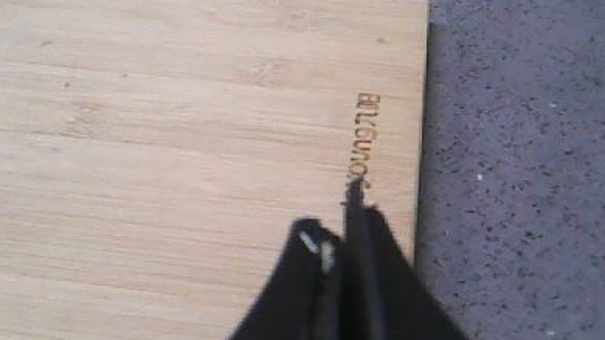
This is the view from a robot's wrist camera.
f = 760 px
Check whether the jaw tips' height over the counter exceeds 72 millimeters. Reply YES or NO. YES
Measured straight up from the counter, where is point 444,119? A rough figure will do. roughly 0 millimeters
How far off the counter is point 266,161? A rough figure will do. roughly 16 millimeters
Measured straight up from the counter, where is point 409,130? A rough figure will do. roughly 16 millimeters
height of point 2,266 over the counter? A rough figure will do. roughly 15 millimeters
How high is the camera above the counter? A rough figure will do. roughly 232 millimeters
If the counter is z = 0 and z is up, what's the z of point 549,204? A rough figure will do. roughly 0 millimeters
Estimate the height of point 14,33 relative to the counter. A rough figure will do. roughly 16 millimeters
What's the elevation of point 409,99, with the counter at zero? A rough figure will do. roughly 16 millimeters
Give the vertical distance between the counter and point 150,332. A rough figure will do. roughly 15 millimeters
